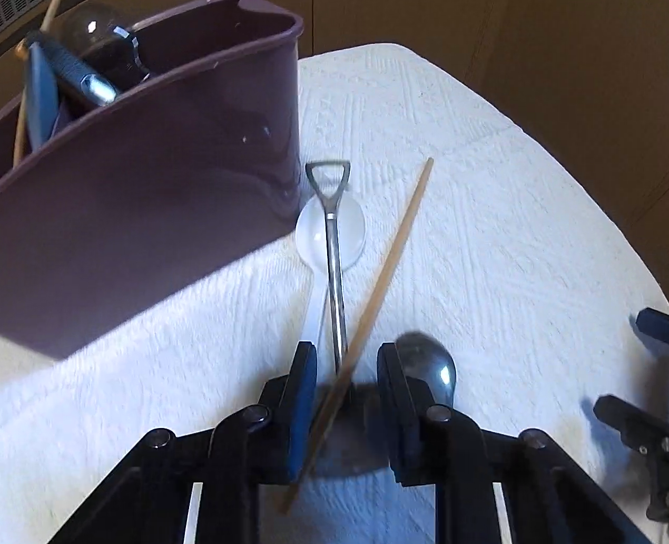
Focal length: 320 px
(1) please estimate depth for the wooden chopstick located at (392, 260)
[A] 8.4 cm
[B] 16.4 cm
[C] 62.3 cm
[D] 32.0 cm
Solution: B
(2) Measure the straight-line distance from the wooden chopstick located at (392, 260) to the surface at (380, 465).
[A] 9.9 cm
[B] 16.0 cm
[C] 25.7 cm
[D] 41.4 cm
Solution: A
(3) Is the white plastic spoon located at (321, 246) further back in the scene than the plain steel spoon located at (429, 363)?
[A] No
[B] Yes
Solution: B
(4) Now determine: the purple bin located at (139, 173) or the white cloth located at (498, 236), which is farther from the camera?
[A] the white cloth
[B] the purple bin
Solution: A
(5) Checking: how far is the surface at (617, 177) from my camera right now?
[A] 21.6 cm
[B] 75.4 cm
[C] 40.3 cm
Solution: C
